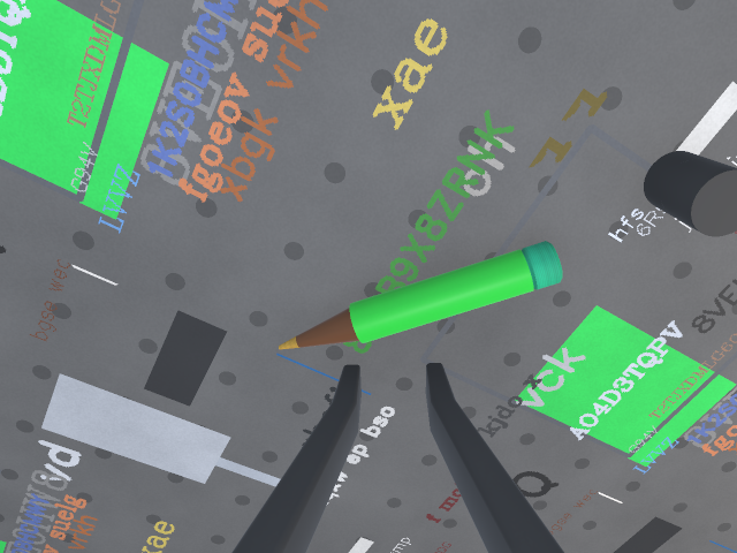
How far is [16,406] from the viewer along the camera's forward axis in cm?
17.3

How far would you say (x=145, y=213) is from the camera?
0.456ft

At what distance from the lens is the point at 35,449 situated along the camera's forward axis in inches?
7.15

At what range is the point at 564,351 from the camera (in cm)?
15.4

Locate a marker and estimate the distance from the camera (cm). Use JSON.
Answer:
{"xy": [438, 297], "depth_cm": 13.3}

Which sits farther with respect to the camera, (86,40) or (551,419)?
(551,419)

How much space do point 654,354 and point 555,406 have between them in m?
0.039

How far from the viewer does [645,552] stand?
200 mm

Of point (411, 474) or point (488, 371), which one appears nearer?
point (488, 371)

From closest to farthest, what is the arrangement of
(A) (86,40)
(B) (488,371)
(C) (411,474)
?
(A) (86,40), (B) (488,371), (C) (411,474)

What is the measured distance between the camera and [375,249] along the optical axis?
141 millimetres

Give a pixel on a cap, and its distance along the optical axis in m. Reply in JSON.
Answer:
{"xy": [703, 192], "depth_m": 0.105}

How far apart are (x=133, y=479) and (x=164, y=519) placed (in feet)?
0.079

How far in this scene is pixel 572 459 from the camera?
6.94 inches

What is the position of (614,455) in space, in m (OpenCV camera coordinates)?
(0.097, 0.071, 0.175)

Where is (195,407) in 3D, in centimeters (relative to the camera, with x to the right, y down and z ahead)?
(-6.1, 4.7, 17.0)

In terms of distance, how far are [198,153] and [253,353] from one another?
0.066m

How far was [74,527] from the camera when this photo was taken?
20.0cm

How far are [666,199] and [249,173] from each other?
114 mm
